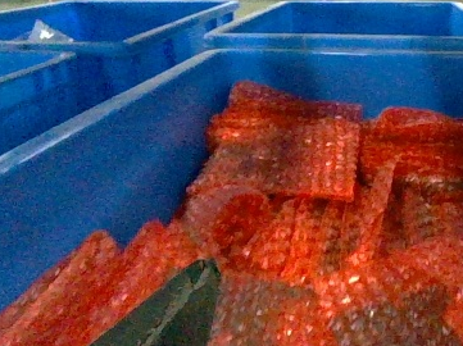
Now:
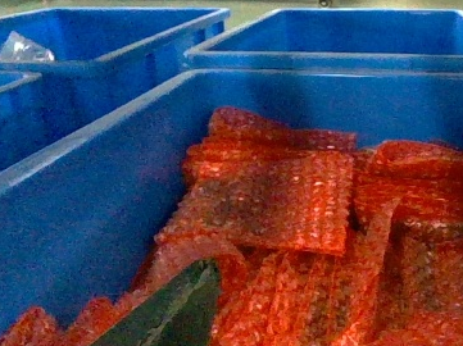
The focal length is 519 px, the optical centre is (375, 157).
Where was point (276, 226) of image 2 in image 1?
[293, 178]
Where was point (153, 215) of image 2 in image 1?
[183, 171]
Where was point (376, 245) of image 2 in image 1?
[380, 192]
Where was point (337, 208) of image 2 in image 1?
[346, 163]
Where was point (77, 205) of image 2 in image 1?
[125, 153]
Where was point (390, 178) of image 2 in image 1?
[392, 141]
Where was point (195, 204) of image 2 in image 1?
[220, 162]
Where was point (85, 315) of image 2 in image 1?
[142, 234]
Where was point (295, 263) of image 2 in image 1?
[310, 209]
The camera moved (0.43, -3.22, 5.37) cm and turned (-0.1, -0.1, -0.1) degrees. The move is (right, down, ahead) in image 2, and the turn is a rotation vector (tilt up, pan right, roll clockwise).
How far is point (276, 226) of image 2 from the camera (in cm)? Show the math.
In image 1: (293, 178)
Lens distortion: small
Without the rotation = (293, 178) rotated by (0.1, 0.1, 0.1) degrees = (294, 177)
Shift in y = 177 - 226 = -49 px
Pixels from centre = 177 - 157 = 20 px
Depth = (focal length * move down - pixels from centre * move ahead) / shift = (519 * (-3.22) - 20 * 5.37) / (-49) = (-1671.18 - 107.4) / (-49) = -1778.58 / (-49) = 36.3 cm
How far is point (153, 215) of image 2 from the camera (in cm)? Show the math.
In image 1: (183, 171)
Lens distortion: small
Without the rotation = (183, 171) rotated by (0.1, 0.1, 0.1) degrees = (184, 170)
Shift in y = 170 - 215 = -45 px
Pixels from centre = 170 - 157 = 13 px
Depth = (focal length * move down - pixels from centre * move ahead) / shift = (519 * (-3.22) - 13 * 5.37) / (-45) = (-1671.18 - 69.81) / (-45) = -1740.99 / (-45) = 38.7 cm
